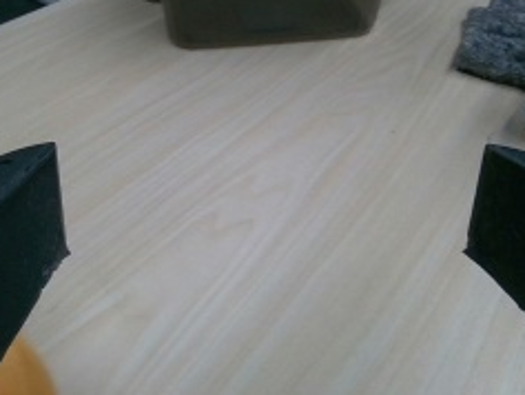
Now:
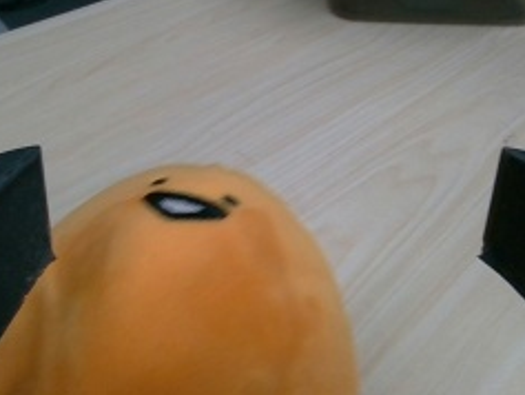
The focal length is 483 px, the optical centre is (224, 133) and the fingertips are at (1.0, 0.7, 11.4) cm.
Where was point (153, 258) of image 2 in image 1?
out of view
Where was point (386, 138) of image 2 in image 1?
[208, 180]
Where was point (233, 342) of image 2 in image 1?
out of view
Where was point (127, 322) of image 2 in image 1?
out of view
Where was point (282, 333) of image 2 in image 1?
out of view
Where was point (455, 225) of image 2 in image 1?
[267, 273]
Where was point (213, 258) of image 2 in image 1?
out of view
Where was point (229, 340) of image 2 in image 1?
out of view
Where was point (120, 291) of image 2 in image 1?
out of view
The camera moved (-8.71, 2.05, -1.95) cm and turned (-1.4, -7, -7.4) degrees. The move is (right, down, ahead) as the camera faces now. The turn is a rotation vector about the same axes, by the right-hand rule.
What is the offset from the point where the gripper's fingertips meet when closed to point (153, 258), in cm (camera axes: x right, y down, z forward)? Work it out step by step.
Match in image 1: out of view, so can't triangulate
Depth ≈ 13.3 cm
Right of the camera = (x - centre x) × depth / focal length = (153 - 224) × 13.3 / 483 = -2.0 cm
Down from the camera = (y - centre y) × depth / focal length = (258 - 133) × 13.3 / 483 = 3.4 cm
Offset = (right, down, depth) - fingertips = (-2.0, 3.4, 13.3) - (1.0, 0.7, 11.4) = (-3.0, 2.7, 1.9) cm
Between the fingers? no
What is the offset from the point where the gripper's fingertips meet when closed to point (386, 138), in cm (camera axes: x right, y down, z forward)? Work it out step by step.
Match in image 1: (208, 180)
Lens distortion: small
Without the rotation = (208, 180) rotated by (1.4, 7, 7.4) degrees = (262, 170)
Disparity in x = 262 - 386 = -124 px
Pixels from centre = 262 - 224 = 38 px
Depth = (focal length × move right - pixels from centre × move ahead) / disparity = (483 × (-8.71) - 38 × (-1.95)) / (-124) = (-4206.93 - (-74.1)) / (-124) = -4132.83 / (-124) = 33.3 cm
Right of the camera = (x - centre x) × depth / focal length = (386 - 224) × 33.3 / 483 = 11.2 cm
Down from the camera = (y - centre y) × depth / focal length = (138 - 133) × 33.3 / 483 = 0.3 cm
Offset = (right, down, depth) - fingertips = (11.2, 0.3, 33.3) - (1.0, 0.7, 11.4) = (10.2, -0.4, 21.9) cm
Between the fingers? no
